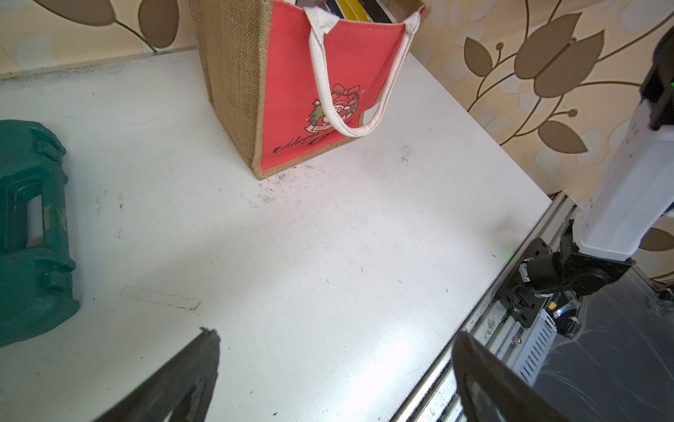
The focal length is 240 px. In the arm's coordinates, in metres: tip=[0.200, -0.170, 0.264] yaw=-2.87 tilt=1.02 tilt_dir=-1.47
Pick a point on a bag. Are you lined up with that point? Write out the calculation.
Bag: at (298, 68)
Going straight down, the gripper lands at: (284, 353)
Offset right in the image ~ -0.028 m (measured parallel to the ground, though from here the point appears right of the landing spot)
Offset up in the image ~ 0.271 m
Image right, in the arm's axes = (cos(yaw), sin(yaw)) = (cos(-2.87), sin(-2.87)) = (-0.963, -0.268)
Image up, in the arm's axes = (-sin(yaw), cos(yaw)) = (0.268, -0.963)
Move = offset right * image right + offset up * image up = -0.028 * (-0.963, -0.268) + 0.271 * (0.268, -0.963) = (0.100, -0.253) m
Target = tip + move = (0.200, -0.170) + (0.100, -0.253) = (0.300, -0.423) m
Length of the move = sqrt(0.100**2 + (-0.253)**2) = 0.272 m
Lined up (within 0.02 m)? 0.272 >= 0.02, so no
